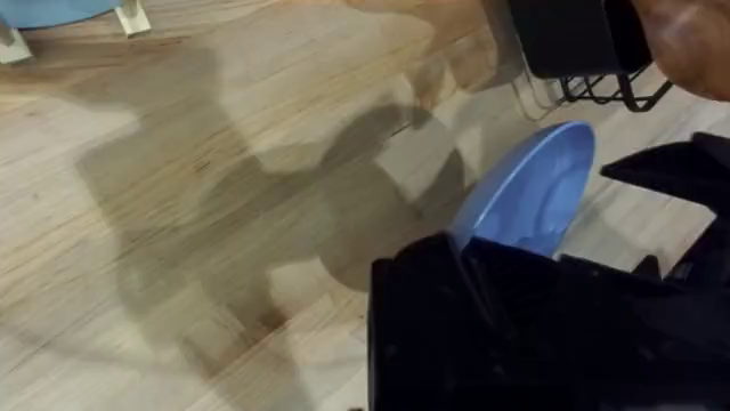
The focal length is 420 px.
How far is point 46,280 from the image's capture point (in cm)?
26.8

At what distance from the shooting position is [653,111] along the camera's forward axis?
60.0 centimetres

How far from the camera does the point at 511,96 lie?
455mm

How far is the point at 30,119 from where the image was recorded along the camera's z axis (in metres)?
0.254

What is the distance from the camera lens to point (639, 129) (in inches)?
23.12

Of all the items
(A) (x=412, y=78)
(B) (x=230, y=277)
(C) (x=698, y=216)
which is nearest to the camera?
(B) (x=230, y=277)

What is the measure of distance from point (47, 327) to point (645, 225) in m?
0.728

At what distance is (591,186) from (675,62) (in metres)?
0.287

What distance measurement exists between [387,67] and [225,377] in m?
0.295

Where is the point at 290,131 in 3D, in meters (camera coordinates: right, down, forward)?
(-0.057, -0.064, 0.337)

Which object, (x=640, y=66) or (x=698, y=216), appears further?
(x=698, y=216)

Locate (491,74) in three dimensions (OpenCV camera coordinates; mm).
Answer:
(135, -142, 436)

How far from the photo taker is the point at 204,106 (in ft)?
0.993

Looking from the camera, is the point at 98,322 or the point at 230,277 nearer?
the point at 98,322

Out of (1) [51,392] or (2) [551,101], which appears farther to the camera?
(2) [551,101]

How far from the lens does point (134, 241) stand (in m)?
0.291

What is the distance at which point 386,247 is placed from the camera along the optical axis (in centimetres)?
39.6

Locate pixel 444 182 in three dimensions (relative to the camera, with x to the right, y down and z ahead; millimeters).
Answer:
(84, -30, 423)

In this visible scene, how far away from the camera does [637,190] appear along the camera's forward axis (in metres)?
0.605

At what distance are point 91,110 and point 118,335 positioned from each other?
0.154m

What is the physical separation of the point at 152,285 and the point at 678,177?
0.389 metres

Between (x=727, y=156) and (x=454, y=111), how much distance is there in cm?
21.4

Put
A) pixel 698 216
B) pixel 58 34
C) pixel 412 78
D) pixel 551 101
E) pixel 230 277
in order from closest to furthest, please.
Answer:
pixel 58 34 → pixel 230 277 → pixel 412 78 → pixel 551 101 → pixel 698 216
